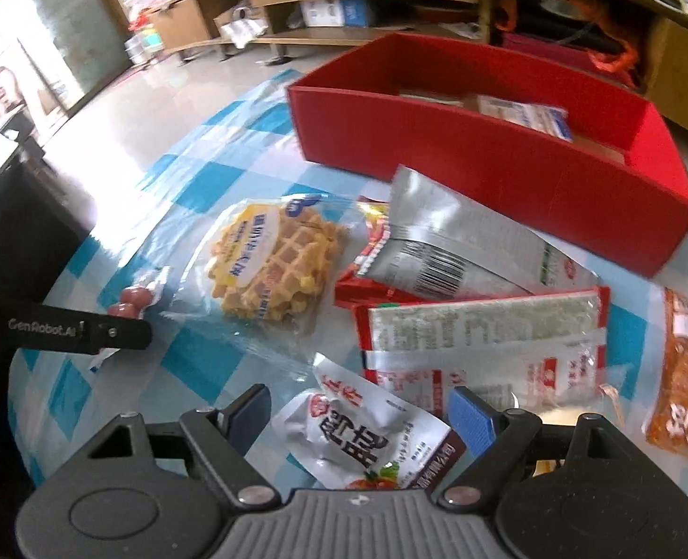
1. I'd like the distance from the camera to point 636,250.
[a] 0.09 m
[b] 0.16 m
[c] 0.28 m
[d] 0.05 m
b
2. Am I right that point 105,386 is closer to the camera than point 377,426, or not?
[a] No
[b] Yes
a
3. How far away does point 270,176 sit from the point where this was shot?
[a] 0.47 m
[b] 0.78 m
[c] 0.28 m
[d] 1.31 m
c
4. Tell me how far into the scene point 198,314 sits, measured from the camera.
[a] 0.22 m
[b] 0.05 m
[c] 0.14 m
[d] 0.09 m
a
5. For point 411,141 and point 375,81, whose distance to the camera is larger?
[a] point 375,81
[b] point 411,141
a
